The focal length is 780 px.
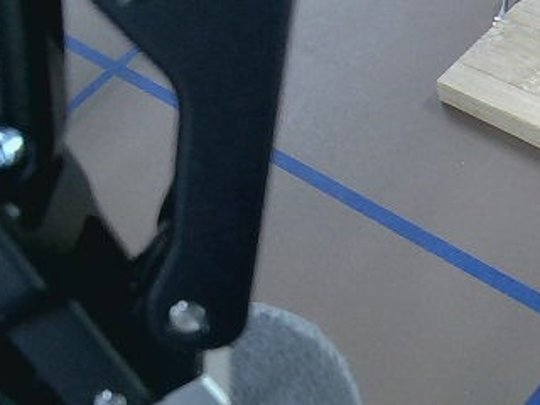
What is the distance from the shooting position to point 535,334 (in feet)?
1.24

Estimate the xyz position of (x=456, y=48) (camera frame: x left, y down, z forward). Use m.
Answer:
(-0.122, -0.100, 0.518)

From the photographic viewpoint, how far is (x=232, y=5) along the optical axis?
0.309 ft

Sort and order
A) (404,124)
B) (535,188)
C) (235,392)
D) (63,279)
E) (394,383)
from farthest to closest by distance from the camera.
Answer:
(404,124) → (535,188) → (394,383) → (235,392) → (63,279)

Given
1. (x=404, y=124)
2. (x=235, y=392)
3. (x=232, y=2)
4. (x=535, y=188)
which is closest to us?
(x=232, y=2)

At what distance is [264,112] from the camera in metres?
0.10

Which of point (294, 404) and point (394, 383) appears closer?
point (294, 404)

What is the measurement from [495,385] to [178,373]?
277mm

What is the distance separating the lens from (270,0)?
0.09 metres

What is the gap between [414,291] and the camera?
1.352 feet

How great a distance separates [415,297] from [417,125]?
0.408 ft

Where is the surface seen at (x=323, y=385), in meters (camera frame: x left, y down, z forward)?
(-0.012, 0.043, 0.178)

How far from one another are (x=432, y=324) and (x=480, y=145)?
0.403 ft

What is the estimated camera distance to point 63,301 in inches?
4.46

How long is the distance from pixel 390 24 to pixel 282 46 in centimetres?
47.2

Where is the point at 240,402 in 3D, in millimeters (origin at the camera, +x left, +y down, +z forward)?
(6, 42, 161)

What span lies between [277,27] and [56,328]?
0.179 ft

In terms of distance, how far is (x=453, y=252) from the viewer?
0.42 metres

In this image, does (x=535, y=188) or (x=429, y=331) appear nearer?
(x=429, y=331)

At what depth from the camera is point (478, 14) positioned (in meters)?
0.53

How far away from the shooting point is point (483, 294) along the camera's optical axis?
0.40 metres

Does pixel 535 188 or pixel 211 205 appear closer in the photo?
pixel 211 205
